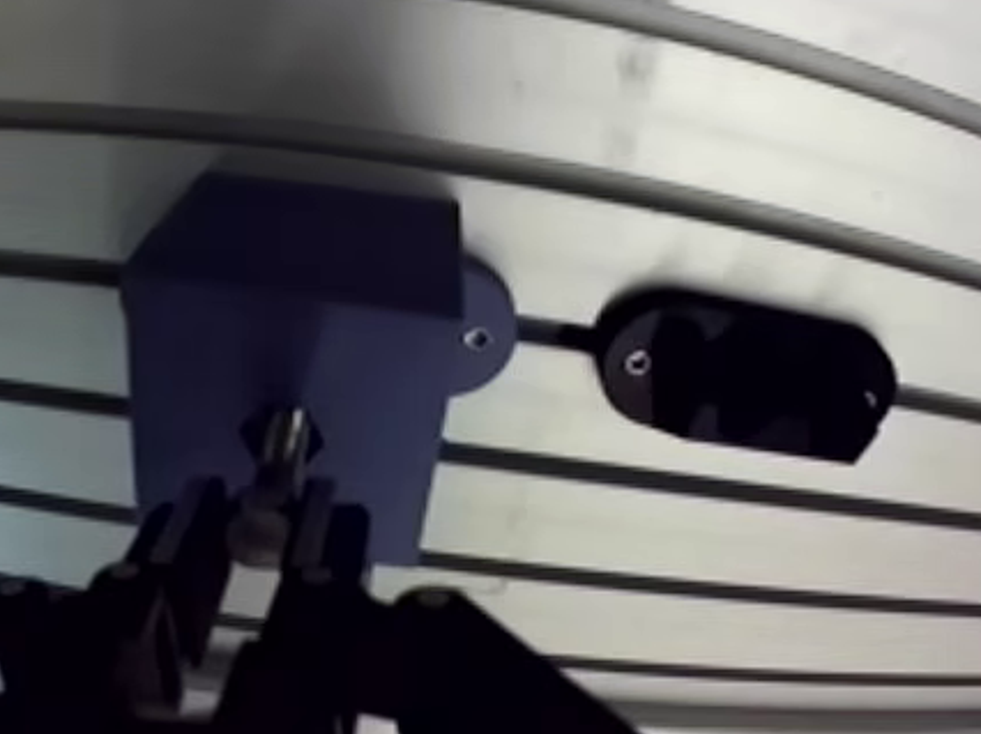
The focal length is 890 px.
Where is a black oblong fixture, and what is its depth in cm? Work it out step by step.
Location: (740, 373)
Edge pixels: (728, 442), (756, 304)
Apparent size = sqrt((756 - 728)**2 + (442 - 304)**2) = 141 px
Actual size ~ 4.3 cm
Distance from the camera = focal length * actual size / apparent size = 890 * 4.3 / 141 = 27.1 cm
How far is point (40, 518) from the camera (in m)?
0.32
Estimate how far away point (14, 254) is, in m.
0.26
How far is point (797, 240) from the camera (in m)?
0.25
